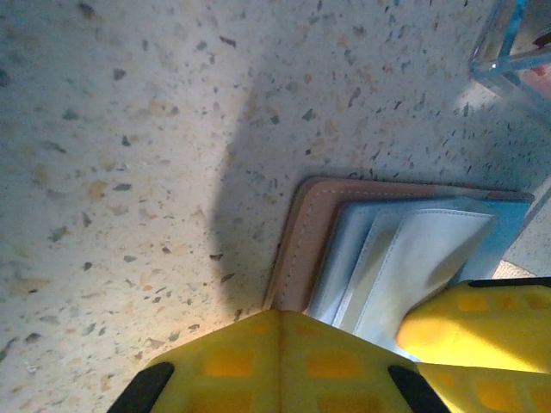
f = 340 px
In the wrist view, the vertical jog that puts the tool tip in line with the card holder near (314, 232) is 3 centimeters up.
